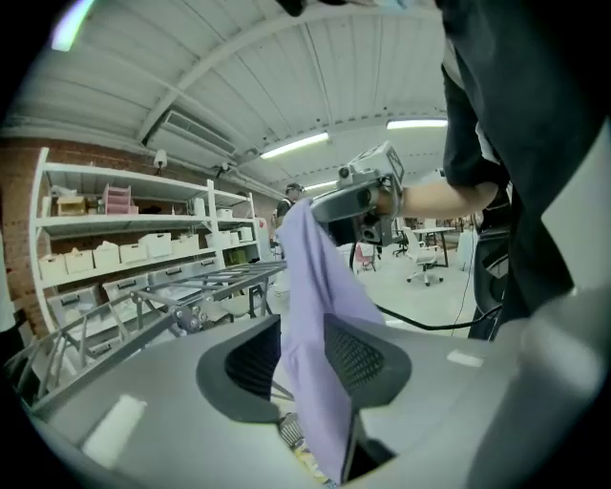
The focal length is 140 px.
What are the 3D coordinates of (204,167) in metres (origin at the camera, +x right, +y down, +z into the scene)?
(-1.821, -1.430, 2.187)

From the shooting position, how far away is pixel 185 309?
0.208 meters

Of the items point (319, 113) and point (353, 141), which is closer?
point (319, 113)

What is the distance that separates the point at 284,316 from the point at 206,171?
282.5cm

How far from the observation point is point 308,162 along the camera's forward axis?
11.671 ft

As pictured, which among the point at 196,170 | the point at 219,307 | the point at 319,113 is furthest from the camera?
the point at 196,170

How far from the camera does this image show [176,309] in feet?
0.640

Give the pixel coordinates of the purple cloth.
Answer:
(319, 315)

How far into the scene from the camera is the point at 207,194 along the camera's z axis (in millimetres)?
1855

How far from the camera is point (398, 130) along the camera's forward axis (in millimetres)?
2194

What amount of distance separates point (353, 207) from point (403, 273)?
115.41 inches

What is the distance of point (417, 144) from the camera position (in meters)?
2.633

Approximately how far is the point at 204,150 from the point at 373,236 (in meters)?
2.667

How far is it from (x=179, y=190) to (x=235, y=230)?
45.51 inches

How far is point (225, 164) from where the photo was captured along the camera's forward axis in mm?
2146

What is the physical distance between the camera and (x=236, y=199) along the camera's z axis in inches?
94.14

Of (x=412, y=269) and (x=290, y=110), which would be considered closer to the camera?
(x=290, y=110)

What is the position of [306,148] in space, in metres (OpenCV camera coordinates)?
(0.082, -2.128, 2.848)
